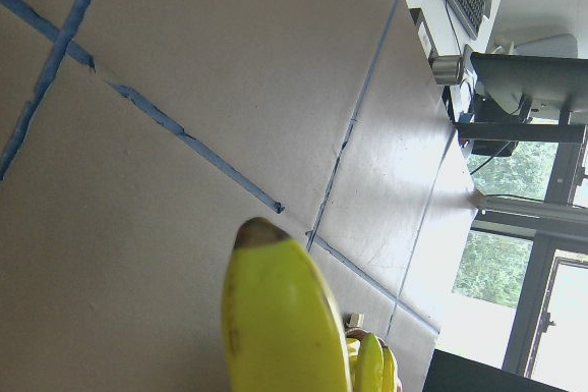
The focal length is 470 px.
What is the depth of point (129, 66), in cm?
36.2
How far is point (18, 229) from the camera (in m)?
0.318
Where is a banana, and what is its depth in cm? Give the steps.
Position in the image: (282, 325)
Edge pixels: (226, 360), (345, 346)
Apparent size = sqrt((345 - 226)^2 + (360 - 346)^2) = 120 px
Physical size ≈ 3.4 cm
Distance = focal length * physical size / apparent size = 470 * 3.4 / 120 = 13.3 cm
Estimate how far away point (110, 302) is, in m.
0.390
